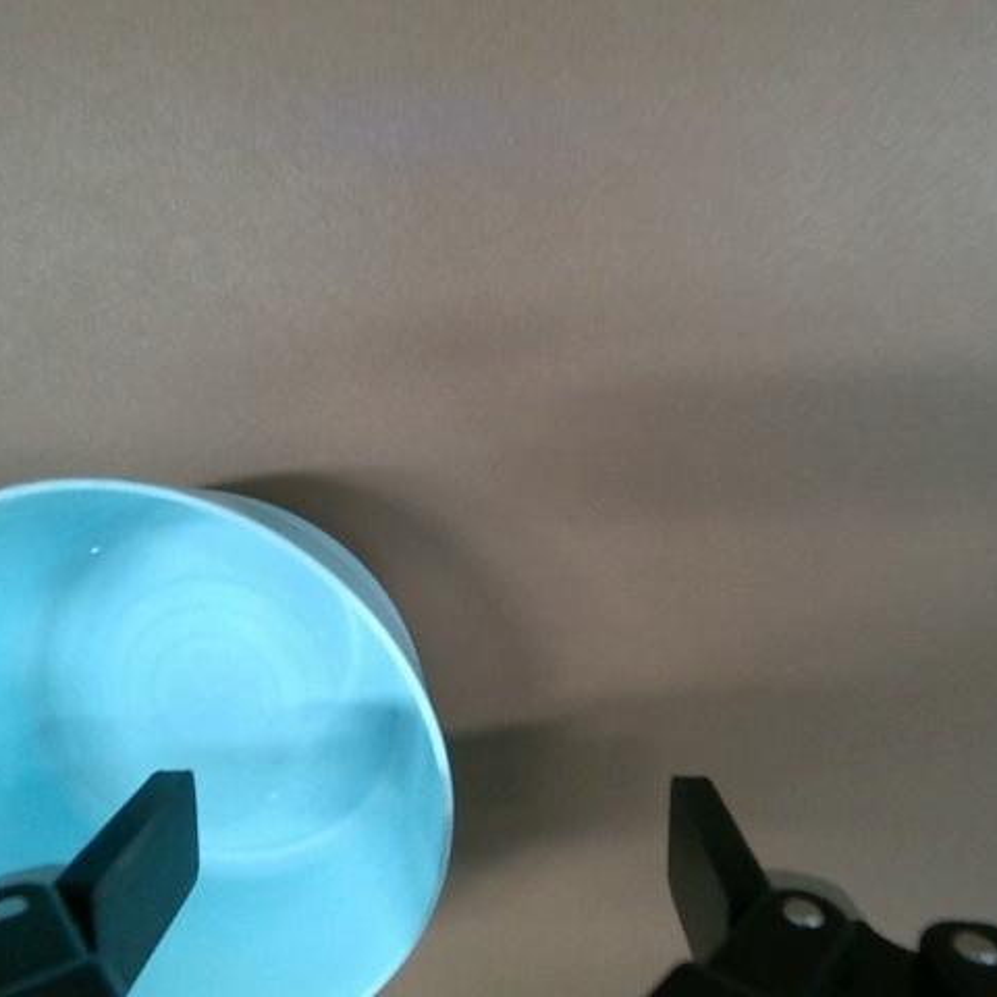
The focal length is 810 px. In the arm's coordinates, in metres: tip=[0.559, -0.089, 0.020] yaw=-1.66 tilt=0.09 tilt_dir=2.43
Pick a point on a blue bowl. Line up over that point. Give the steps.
Blue bowl: at (61, 642)
Spot straight below the gripper: (440, 794)
Offset right in the image ≈ -0.091 m
Offset up in the image ≈ 0.024 m
Image right, in the arm's axes = (cos(yaw), sin(yaw)) = (cos(-1.66), sin(-1.66)) = (-0.089, -0.996)
Image up, in the arm's axes = (-sin(yaw), cos(yaw)) = (0.996, -0.089)
Move = offset right * image right + offset up * image up = -0.091 * (-0.089, -0.996) + 0.024 * (0.996, -0.089) = (0.032, 0.088) m
Target = tip + move = (0.559, -0.089) + (0.032, 0.088) = (0.591, -0.001) m
Length of the move = sqrt(0.032^2 + 0.088^2) = 0.094 m
Lined up before moving (within 0.02 m)? 0.094 >= 0.02, so no
